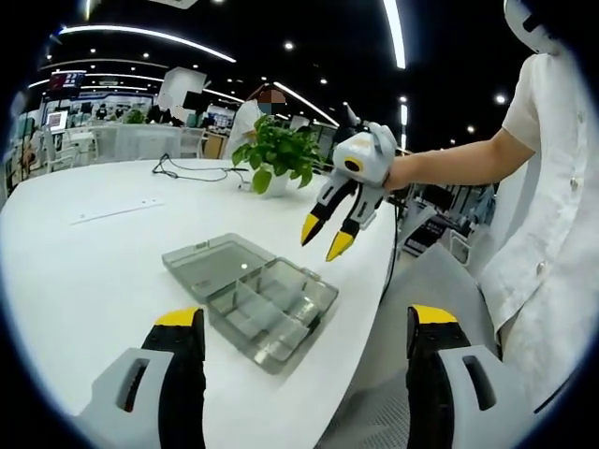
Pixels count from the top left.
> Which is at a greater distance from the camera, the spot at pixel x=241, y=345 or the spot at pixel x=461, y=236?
The farther one is the spot at pixel x=461, y=236.
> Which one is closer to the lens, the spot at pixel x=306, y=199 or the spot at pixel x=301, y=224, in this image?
The spot at pixel x=301, y=224 is closest.
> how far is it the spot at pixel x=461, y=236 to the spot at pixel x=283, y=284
Best guess: 273.0 centimeters.
